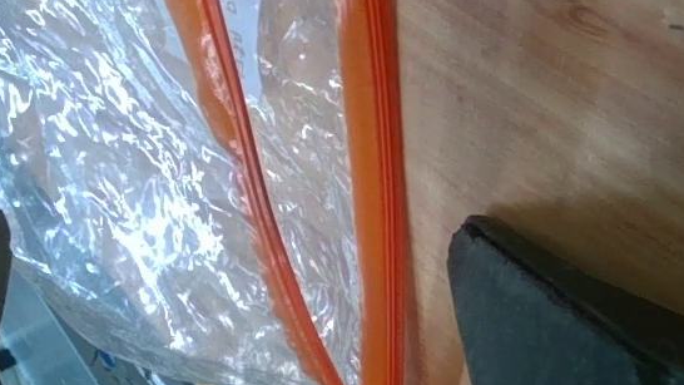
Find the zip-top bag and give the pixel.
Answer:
(0, 34)

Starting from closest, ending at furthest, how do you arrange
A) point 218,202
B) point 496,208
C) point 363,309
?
1. point 496,208
2. point 363,309
3. point 218,202

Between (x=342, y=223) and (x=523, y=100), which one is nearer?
(x=523, y=100)

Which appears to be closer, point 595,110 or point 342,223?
point 595,110

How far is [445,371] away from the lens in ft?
0.623

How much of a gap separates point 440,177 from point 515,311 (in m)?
0.044

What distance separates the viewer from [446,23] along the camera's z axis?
0.140m

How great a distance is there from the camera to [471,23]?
0.445ft

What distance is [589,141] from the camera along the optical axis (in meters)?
0.127

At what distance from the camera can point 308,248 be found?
0.655 ft

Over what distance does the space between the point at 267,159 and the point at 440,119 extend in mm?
57

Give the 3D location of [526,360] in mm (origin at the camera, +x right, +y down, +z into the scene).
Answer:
(25, 23, 117)

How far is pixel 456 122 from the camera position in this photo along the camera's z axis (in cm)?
14.9

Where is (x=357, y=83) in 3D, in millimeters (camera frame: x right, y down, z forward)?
(3, -21, 156)

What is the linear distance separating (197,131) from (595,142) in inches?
4.22

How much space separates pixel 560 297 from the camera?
108 mm

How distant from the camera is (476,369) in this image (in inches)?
5.57
